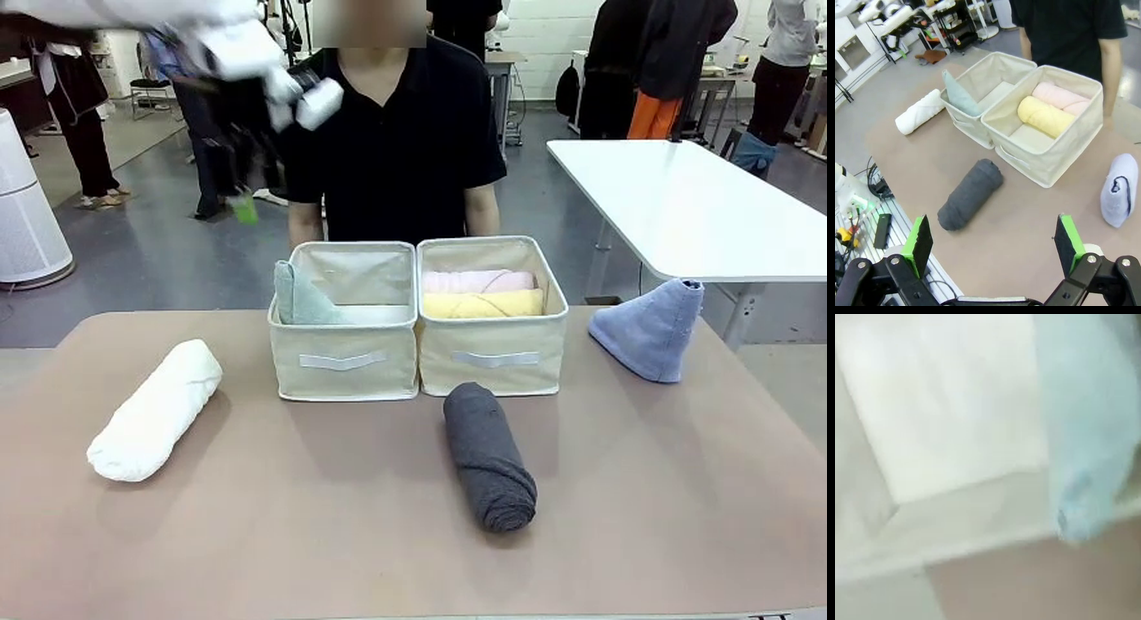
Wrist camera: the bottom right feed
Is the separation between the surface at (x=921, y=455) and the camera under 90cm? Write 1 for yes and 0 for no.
1
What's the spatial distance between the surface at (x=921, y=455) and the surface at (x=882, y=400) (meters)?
0.056m
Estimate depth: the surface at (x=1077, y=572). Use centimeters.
46.5cm
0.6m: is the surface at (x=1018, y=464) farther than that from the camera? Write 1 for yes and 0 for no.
0
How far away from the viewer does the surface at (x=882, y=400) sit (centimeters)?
44.8cm
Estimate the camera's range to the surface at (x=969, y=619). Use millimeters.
488mm
